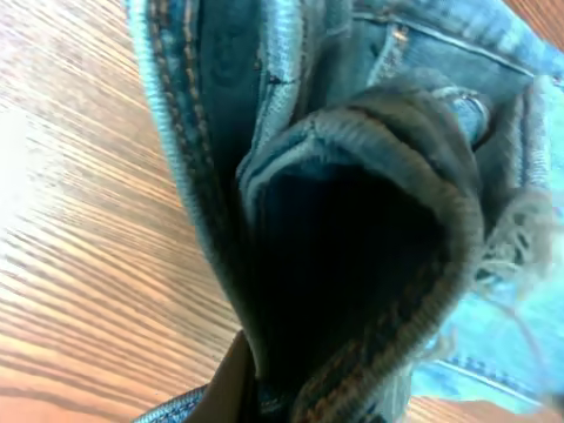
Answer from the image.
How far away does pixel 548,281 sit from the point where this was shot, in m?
0.297 m or so.
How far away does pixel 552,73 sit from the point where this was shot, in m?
0.210 m or so.
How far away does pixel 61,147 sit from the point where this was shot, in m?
0.165 m or so.
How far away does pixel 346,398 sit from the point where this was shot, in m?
0.060 m or so.
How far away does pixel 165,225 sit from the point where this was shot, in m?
0.193 m or so.
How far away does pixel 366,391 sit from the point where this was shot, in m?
0.061 m or so.
